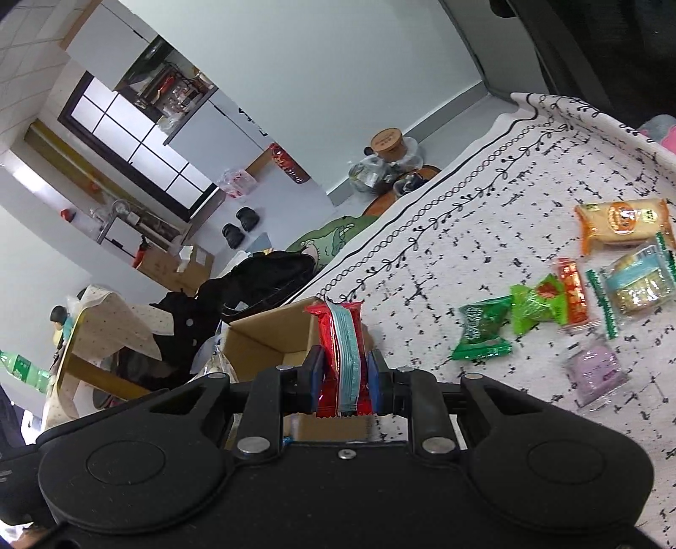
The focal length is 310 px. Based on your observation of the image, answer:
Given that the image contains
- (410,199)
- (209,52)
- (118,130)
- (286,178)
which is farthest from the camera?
(118,130)

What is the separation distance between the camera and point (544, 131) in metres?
0.306

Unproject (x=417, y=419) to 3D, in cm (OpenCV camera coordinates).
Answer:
(1.7, 3.4, 7.0)

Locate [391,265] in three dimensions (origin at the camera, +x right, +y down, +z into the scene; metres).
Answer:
(0.053, -0.015, 0.377)

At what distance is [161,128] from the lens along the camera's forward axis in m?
2.058

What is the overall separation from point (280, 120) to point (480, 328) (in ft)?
3.785

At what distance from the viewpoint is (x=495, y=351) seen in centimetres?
23.4

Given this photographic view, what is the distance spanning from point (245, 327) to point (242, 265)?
2.768 feet

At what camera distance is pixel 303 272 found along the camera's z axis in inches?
44.98

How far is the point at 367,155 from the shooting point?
1.273 m

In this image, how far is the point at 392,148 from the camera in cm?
111.9

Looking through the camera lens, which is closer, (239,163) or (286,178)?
(286,178)

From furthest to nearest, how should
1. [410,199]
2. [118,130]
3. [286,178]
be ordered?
[118,130], [286,178], [410,199]

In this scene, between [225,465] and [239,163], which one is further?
[239,163]

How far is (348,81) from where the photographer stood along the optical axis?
1.057 metres

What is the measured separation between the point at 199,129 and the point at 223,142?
22.1 cm

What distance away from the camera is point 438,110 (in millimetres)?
1195

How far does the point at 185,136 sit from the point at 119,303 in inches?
68.70

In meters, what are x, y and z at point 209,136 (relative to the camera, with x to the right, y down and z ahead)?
(-1.045, -1.080, 2.065)

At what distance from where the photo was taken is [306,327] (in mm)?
338

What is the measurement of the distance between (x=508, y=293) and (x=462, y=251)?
2.91 inches

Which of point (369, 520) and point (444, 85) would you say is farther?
point (444, 85)

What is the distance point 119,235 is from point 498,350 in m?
2.895
